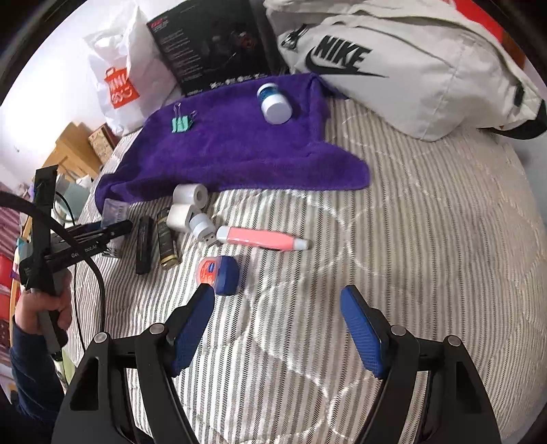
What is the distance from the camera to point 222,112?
0.31 metres

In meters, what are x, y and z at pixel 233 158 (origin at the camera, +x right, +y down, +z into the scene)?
(-0.057, -0.094, 0.252)

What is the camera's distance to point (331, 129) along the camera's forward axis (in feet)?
0.81

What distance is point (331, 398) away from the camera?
4.98 inches

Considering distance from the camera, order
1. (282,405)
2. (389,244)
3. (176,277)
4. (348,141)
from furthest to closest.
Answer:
(348,141) → (176,277) → (389,244) → (282,405)

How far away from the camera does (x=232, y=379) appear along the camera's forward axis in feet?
0.49

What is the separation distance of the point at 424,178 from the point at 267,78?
27.9cm

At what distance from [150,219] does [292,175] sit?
19.2 centimetres

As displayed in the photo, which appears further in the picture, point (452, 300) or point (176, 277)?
point (176, 277)

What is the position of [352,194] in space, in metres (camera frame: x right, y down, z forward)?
(0.075, -0.037, 0.198)

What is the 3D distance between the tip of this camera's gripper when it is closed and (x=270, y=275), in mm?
55

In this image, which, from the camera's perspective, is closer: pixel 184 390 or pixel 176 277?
pixel 184 390

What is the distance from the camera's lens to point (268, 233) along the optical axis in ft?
0.62

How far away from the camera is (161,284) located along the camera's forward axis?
0.20 meters

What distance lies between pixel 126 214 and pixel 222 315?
220 millimetres

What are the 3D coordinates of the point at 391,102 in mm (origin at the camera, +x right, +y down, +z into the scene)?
(139, -159, 194)

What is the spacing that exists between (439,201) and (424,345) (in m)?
0.18

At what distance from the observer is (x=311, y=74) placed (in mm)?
251

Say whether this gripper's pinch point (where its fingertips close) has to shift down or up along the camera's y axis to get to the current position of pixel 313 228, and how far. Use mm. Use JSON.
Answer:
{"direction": "up", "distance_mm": 40}

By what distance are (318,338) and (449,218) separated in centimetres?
17.7

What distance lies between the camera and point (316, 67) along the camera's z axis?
24.0 cm

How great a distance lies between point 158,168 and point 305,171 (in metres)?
0.24

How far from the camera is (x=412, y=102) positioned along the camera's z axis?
16.9 cm

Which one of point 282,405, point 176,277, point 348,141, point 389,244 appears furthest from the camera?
point 348,141

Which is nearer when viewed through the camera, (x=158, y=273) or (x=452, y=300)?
(x=452, y=300)

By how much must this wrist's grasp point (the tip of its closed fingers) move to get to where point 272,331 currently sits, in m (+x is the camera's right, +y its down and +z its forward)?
(-0.005, 0.046, 0.032)

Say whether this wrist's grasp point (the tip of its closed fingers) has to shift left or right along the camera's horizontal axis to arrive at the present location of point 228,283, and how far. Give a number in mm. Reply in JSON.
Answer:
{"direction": "left", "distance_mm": 43}
